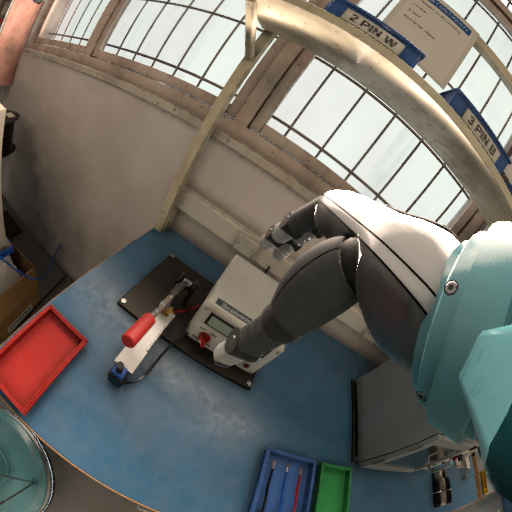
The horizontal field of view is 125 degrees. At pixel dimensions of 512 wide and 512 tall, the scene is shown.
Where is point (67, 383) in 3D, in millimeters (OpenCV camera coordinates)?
(-348, 235, 289)

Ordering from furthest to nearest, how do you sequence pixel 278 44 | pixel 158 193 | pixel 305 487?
pixel 158 193 > pixel 278 44 > pixel 305 487

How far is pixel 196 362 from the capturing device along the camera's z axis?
1.627 ft

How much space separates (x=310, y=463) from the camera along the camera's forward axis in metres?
0.40

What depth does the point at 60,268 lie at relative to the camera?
3.766 feet

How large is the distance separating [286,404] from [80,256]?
1.23 m

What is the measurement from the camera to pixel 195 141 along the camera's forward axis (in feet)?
1.92

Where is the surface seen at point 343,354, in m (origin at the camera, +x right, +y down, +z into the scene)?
(0.340, 0.383, 0.817)

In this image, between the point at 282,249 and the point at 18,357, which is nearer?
the point at 282,249

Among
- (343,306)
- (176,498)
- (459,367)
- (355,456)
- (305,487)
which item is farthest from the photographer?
(355,456)

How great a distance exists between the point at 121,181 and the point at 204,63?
45.71 inches

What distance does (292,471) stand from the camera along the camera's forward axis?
376 mm

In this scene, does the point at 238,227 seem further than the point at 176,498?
Yes

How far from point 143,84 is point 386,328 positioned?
942 mm

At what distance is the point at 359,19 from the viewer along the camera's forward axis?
22.7 cm

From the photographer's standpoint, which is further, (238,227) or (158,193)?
(158,193)

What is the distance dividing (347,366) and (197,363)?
581mm

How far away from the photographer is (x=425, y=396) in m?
0.04

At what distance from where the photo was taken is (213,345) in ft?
1.67

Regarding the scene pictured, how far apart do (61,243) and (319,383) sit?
4.868 feet

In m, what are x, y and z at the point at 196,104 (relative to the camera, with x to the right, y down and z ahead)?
(-0.188, -0.479, 0.620)

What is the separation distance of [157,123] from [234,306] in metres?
0.64

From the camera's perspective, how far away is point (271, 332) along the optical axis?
0.336 ft
